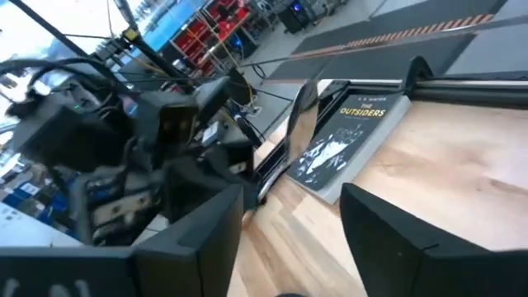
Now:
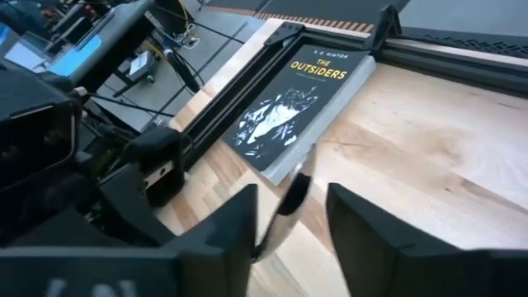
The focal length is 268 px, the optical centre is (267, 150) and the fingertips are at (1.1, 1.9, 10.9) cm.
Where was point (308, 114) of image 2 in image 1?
[356, 145]
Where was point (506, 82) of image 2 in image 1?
[524, 99]
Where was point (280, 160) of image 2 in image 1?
[333, 182]
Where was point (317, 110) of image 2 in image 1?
[362, 141]
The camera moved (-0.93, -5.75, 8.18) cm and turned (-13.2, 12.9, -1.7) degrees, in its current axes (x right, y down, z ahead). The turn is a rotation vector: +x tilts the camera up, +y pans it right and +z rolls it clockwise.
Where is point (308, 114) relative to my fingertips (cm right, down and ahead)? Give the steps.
In image 1: (356, 145)
Lens distortion: small
Without the rotation = (356, 145) rotated by (13.2, -12.9, 1.7) degrees = (295, 85)
Shift in y = 85 - 114 = -29 px
Pixels from centre = 85 - 150 = -65 px
Depth = (focal length * move down - pixels from centre * move ahead) / shift = (268 * (-5.75) - (-65) * 8.18) / (-29) = (-1541 - (-531.7)) / (-29) = -1009.3 / (-29) = 34.8 cm
Right of the camera = (x - centre x) * depth / focal length = (308 - 267) * 34.8 / 268 = 5.3 cm
Down from the camera = (y - centre y) * depth / focal length = (114 - 150) * 34.8 / 268 = -4.7 cm
From the fingertips = (right, down, depth) - fingertips = (5.3, -4.7, 34.8) - (1.1, 1.9, 10.9) = (4.2, -6.6, 23.9) cm
Would closing now pinch that exact spot? no
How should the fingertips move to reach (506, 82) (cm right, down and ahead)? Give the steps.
In image 1: (524, 99)
Lens distortion: small
Without the rotation = (524, 99) rotated by (13.2, -12.9, 1.7) degrees = (441, 52)
Shift in x = 441 - 506 = -65 px
Pixels from centre = 441 - 267 = 174 px
Depth = (focal length * move right - pixels from centre * move ahead) / shift = (268 * (-0.93) - 174 * 8.18) / (-65) = (-249.24 - 1423.32) / (-65) = -1672.56 / (-65) = 25.7 cm
Right of the camera ~ 23.2 cm
Down from the camera ~ -6.7 cm
From the fingertips = (right, down, depth) - fingertips = (23.2, -6.7, 25.7) - (1.1, 1.9, 10.9) = (22.1, -8.6, 14.8) cm
Would closing now pinch that exact spot? no
